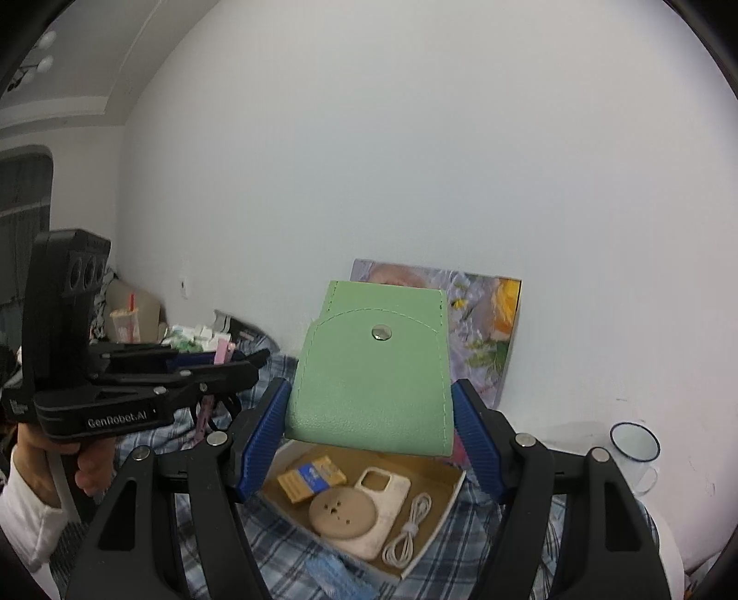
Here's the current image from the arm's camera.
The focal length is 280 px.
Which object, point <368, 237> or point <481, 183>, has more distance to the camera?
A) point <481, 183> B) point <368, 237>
B)
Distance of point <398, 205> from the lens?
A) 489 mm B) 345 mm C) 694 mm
A)
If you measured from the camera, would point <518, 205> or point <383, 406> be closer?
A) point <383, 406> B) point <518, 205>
A)
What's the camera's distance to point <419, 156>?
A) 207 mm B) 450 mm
B)
